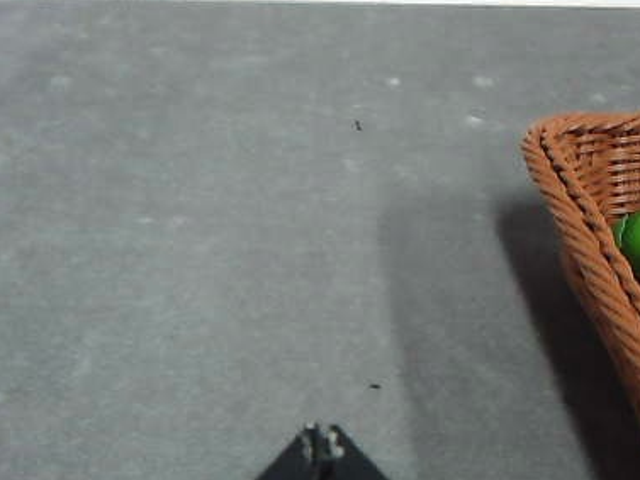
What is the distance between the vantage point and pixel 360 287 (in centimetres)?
34.9

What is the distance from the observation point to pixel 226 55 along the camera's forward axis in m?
0.605

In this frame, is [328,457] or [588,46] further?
[588,46]

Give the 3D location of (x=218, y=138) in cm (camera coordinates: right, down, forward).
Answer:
(-6.2, -6.2, 47.9)

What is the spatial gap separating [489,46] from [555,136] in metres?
0.307

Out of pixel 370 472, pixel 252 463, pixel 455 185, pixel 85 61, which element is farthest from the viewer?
pixel 85 61

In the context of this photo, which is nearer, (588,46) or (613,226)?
(613,226)

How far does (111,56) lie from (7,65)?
74 millimetres

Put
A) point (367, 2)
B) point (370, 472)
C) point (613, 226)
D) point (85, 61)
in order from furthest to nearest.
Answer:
point (367, 2) → point (85, 61) → point (613, 226) → point (370, 472)

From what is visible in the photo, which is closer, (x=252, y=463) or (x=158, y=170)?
(x=252, y=463)

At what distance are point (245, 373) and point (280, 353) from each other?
18 millimetres

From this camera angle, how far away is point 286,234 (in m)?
0.386

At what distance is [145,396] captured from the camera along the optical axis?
28.6 cm

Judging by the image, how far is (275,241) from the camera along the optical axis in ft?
1.245

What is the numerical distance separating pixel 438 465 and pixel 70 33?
0.512 meters

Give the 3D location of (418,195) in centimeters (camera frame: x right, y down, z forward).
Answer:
(5.4, -2.4, 42.3)

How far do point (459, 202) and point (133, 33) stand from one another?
0.355 metres

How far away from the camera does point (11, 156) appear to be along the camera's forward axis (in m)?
0.450

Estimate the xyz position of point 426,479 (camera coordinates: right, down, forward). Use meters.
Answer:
(0.036, 0.081, 0.256)

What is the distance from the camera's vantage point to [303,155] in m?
0.461

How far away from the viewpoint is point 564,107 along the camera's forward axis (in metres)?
0.531

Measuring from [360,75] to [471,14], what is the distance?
18.7 cm

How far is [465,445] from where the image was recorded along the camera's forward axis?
269mm
